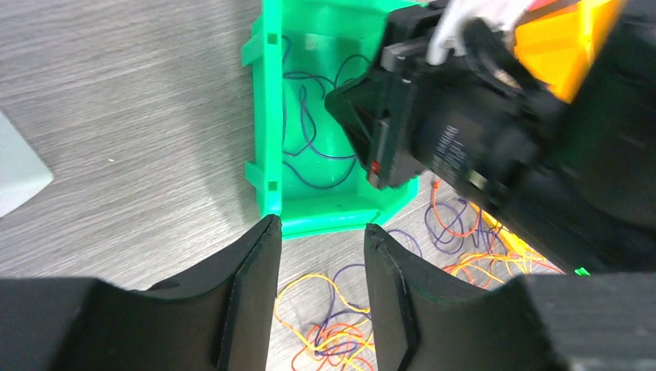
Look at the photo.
I need to center on the green bin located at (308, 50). Shift left or right? Use a full sentence.

The lateral correction needed for the green bin is to the left.

How far must the end effector move forward until its tips are level with the green bin, in millimeters? Use a full sentence.

Measured along the approach axis, the fingertips are short of the green bin by 189 mm.

